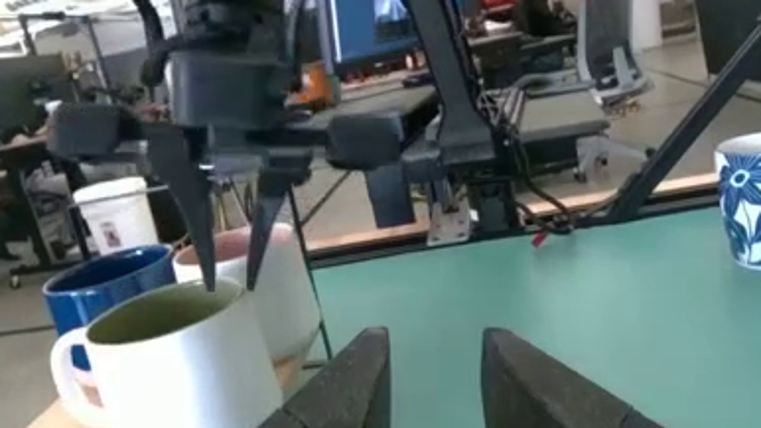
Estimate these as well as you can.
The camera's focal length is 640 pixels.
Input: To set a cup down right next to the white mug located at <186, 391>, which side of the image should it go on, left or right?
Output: left
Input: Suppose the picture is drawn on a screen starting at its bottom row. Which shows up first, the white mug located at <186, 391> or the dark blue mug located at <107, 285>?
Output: the white mug
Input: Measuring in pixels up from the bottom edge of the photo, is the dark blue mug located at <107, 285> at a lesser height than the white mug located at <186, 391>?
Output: no
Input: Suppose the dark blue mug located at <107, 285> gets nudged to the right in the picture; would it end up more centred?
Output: yes
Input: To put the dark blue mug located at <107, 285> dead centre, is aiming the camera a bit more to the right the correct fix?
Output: no
